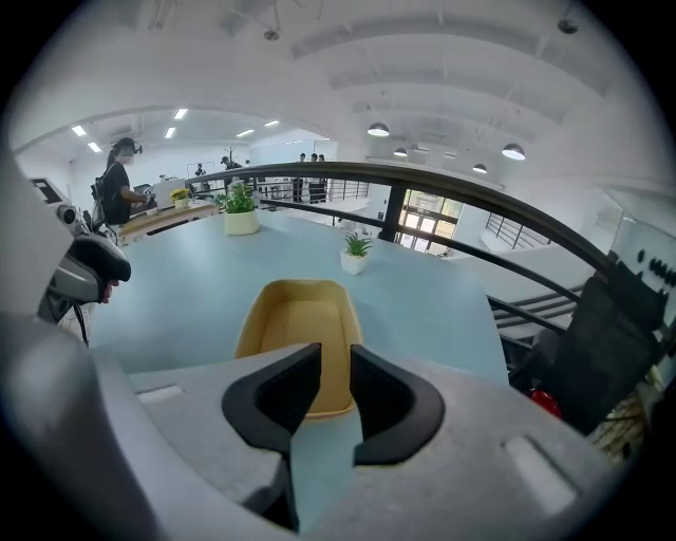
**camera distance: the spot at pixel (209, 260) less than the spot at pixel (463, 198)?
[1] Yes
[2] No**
[1]

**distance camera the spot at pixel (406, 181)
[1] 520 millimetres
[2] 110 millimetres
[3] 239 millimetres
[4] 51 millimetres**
[1]

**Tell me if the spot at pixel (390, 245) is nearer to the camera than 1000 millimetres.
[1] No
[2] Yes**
[2]

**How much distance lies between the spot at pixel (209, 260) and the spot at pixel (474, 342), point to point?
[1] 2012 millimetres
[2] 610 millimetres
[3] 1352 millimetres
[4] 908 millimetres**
[2]

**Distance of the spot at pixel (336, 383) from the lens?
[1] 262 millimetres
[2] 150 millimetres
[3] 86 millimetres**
[2]

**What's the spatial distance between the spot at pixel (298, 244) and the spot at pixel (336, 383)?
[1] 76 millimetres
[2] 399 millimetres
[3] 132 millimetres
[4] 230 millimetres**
[2]

